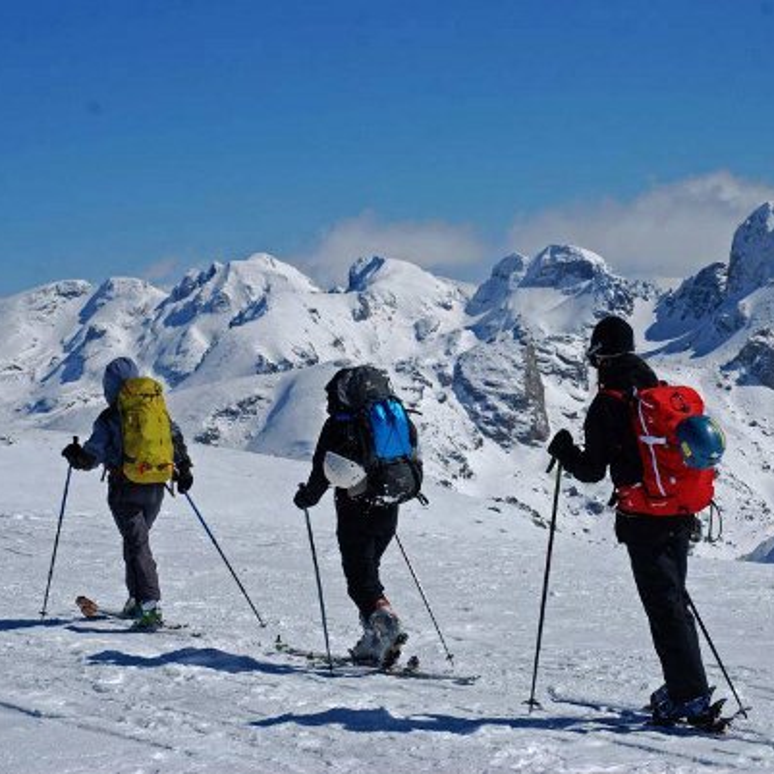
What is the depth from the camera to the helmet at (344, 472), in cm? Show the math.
Opposite edges: (323, 473), (366, 473)
True size across the view ≈ 32.7 cm
Apparent size = 366 − 323 = 43 px
Focal length ≈ 1190 px
Depth = focal length × true size / apparent size = 1190 × 32.7 / 43 = 905.0 cm
